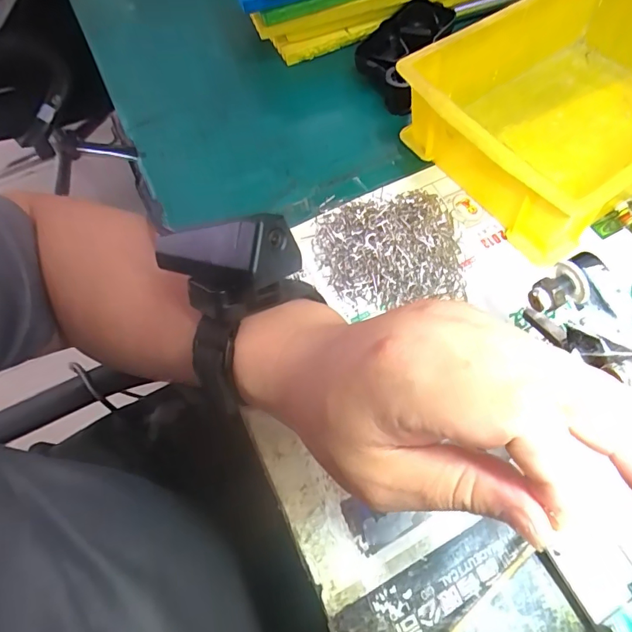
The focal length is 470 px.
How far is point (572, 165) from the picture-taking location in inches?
13.69

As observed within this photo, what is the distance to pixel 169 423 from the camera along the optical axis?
485 millimetres

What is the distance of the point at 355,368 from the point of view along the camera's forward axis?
0.16 metres

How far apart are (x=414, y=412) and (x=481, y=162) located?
0.871ft

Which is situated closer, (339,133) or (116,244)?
(116,244)

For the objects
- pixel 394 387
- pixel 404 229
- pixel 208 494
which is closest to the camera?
pixel 394 387

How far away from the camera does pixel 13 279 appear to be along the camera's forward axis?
28.8 cm

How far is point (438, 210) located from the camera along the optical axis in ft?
1.14

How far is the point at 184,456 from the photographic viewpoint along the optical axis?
45.7 centimetres

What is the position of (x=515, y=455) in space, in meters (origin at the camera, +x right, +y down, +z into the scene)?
(0.059, 0.041, 0.133)

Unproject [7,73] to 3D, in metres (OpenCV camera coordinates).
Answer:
(-0.542, -0.436, 0.882)

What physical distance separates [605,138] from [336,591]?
391 millimetres

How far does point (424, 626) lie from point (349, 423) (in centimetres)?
15.6

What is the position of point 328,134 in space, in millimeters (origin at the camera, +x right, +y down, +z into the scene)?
(13, -158, 397)

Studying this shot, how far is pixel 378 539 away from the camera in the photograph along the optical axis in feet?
0.88

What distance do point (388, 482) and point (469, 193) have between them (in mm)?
279

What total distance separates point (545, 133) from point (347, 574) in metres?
0.36

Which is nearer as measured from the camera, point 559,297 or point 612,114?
point 559,297

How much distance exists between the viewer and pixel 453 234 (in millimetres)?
339

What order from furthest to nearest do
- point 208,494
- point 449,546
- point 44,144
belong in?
point 44,144, point 208,494, point 449,546

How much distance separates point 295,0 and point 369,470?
1.344 feet

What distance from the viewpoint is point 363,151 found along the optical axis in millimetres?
387

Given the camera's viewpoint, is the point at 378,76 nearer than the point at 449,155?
No
